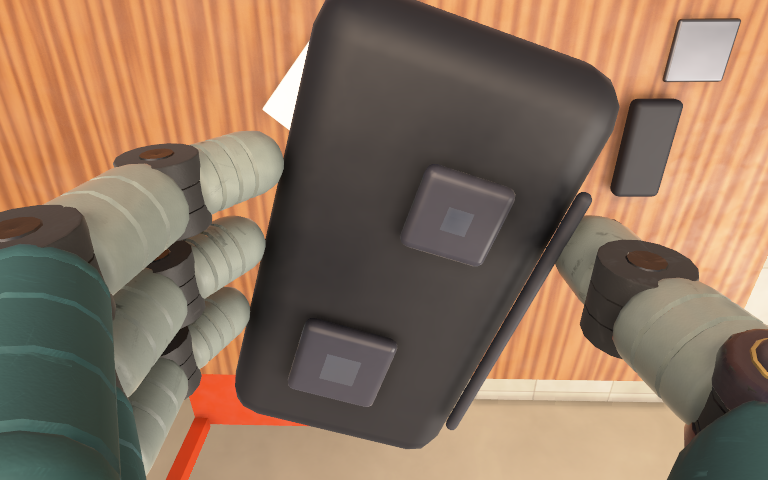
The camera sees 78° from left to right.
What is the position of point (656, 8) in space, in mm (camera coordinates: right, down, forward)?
(319, -271, 555)

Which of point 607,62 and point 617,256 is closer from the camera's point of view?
point 617,256

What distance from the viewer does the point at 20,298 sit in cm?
8.3

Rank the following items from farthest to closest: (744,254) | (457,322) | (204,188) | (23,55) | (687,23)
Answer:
(744,254)
(23,55)
(687,23)
(457,322)
(204,188)

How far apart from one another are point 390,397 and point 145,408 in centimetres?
11.8

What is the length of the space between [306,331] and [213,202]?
76 mm

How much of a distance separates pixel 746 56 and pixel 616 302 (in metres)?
0.61

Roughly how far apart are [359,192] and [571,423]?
1.97 m

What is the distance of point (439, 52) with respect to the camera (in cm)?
16.0

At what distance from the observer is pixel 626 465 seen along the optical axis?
1.69 m

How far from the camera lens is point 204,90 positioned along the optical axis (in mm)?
619

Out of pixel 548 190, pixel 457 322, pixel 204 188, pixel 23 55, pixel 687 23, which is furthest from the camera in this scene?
pixel 23 55

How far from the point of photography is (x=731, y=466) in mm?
93

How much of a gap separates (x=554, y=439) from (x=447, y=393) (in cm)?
179.6

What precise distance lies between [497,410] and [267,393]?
184.9 centimetres

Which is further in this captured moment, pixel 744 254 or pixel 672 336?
pixel 744 254

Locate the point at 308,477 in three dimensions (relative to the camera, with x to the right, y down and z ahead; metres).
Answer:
(-0.265, 0.833, 1.664)

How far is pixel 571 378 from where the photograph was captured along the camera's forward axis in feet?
2.76

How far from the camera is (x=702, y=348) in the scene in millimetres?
127

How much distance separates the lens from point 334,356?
217 millimetres

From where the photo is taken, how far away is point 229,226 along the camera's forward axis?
19.2 cm

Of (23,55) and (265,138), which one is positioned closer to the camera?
(265,138)

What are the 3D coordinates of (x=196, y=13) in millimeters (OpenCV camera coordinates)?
(-227, -274, 574)
